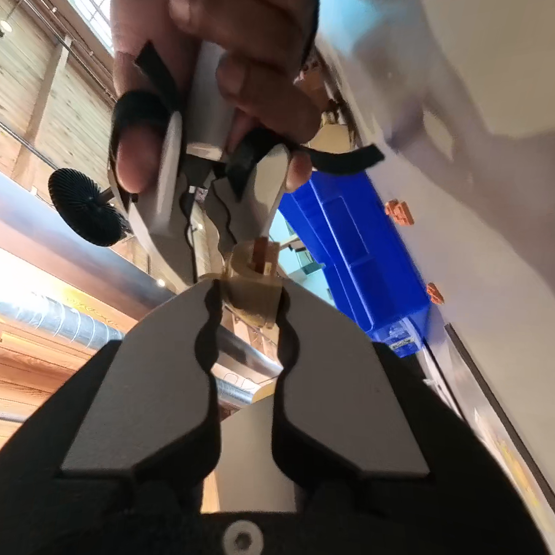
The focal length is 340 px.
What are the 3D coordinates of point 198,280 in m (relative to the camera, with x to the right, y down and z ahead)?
(-0.037, 0.002, 0.152)

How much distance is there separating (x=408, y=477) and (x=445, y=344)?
0.304m

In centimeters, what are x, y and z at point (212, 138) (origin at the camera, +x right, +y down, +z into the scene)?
(-3.6, -7.3, 18.8)

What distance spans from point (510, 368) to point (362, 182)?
241mm

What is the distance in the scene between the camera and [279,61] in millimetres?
161

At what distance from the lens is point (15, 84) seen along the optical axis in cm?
392.9

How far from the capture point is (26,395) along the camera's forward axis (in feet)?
7.814

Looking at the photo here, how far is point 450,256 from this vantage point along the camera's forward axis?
0.186m

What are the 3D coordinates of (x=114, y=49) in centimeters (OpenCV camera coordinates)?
(-8.3, -11.2, 17.5)

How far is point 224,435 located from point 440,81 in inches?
32.32

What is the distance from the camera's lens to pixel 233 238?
0.178 metres

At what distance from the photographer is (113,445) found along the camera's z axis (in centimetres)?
6.1

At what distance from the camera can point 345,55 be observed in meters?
0.221

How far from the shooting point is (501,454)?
0.265 metres

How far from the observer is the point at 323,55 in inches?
11.57

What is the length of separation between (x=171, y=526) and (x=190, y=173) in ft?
0.650

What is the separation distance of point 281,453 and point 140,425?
3.0 centimetres
